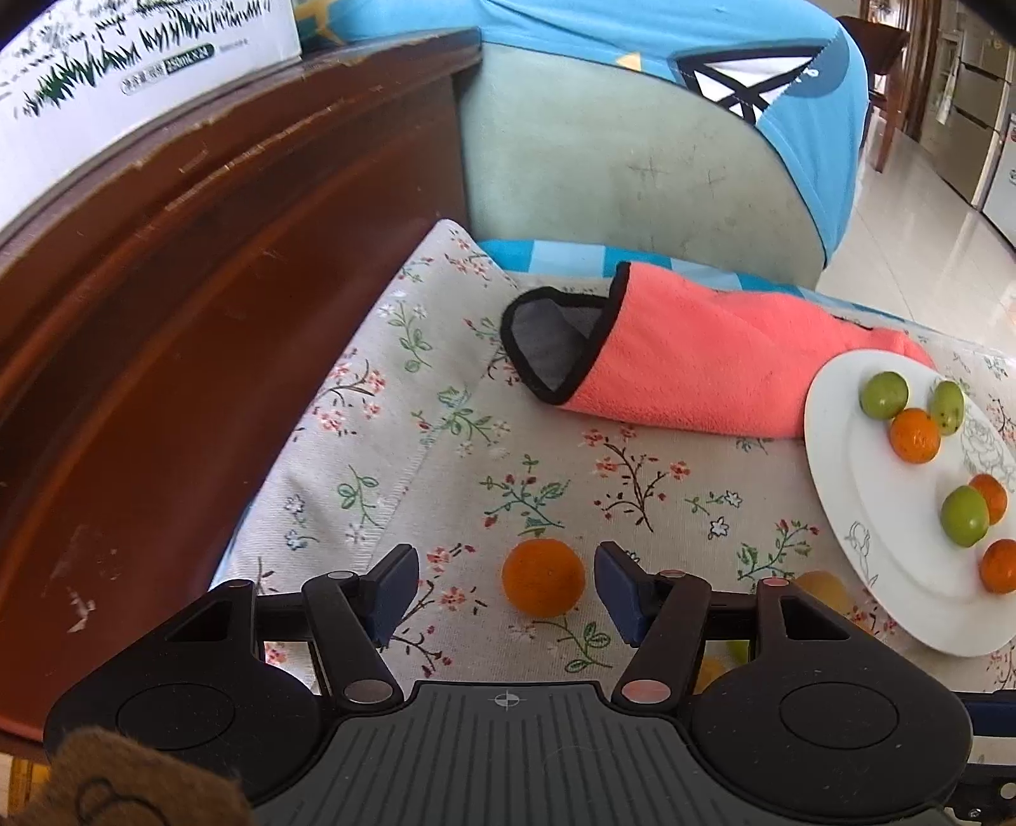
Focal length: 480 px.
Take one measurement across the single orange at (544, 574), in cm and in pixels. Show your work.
Physical span ≈ 3.3 cm
Edges: (544, 538), (544, 621)
Apparent span = 621 - 538 = 83 px
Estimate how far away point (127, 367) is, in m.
0.12
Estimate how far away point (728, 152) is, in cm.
27.4
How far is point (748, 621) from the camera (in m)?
0.08
